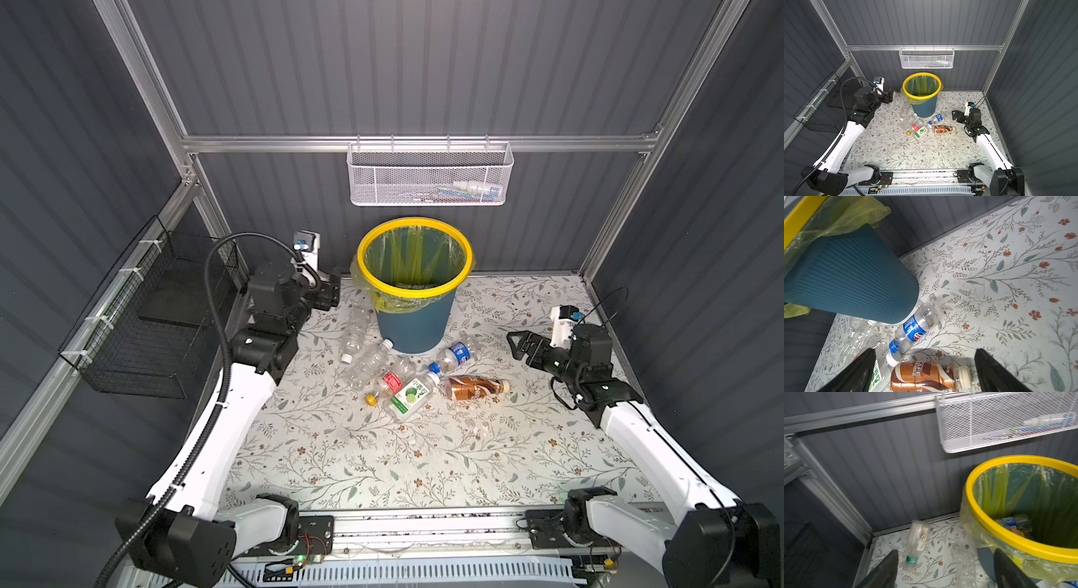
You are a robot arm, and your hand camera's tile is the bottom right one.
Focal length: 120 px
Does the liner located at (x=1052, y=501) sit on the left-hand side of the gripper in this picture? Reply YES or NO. NO
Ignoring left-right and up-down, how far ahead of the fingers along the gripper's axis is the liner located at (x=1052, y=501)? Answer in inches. Around 8.4 in
